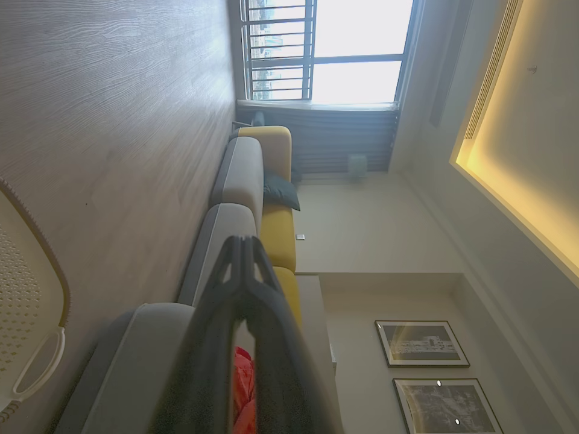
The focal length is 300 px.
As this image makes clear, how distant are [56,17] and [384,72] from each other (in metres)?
4.361

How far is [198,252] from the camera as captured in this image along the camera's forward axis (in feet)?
5.172

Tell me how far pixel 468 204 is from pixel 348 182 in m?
1.467

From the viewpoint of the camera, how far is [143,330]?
0.703m

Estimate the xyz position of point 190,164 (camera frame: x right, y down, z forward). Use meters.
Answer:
(-0.583, -0.307, 1.667)

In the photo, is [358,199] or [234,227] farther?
[358,199]

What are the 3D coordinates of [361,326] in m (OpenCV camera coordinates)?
(0.636, 0.991, 2.796)

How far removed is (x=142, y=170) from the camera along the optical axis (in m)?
1.039

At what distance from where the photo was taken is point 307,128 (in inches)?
159.20

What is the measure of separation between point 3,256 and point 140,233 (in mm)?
652

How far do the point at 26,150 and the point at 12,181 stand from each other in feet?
0.249

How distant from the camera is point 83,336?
2.286 feet

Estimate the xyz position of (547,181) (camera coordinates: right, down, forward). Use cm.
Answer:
(219.7, -30.9, 273.0)

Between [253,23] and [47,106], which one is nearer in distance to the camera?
[47,106]

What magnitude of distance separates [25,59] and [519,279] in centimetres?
337.5

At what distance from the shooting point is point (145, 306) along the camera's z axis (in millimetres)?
783

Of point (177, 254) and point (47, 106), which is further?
point (177, 254)

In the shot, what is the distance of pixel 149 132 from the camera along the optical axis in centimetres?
110.6

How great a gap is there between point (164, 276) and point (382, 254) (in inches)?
93.46

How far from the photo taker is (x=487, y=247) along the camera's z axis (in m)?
3.119

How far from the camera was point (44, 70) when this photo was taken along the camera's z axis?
1.837 feet

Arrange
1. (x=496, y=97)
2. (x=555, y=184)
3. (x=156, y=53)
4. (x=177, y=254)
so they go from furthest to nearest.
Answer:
(x=496, y=97), (x=555, y=184), (x=177, y=254), (x=156, y=53)

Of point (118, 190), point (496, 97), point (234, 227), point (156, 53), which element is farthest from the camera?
point (496, 97)
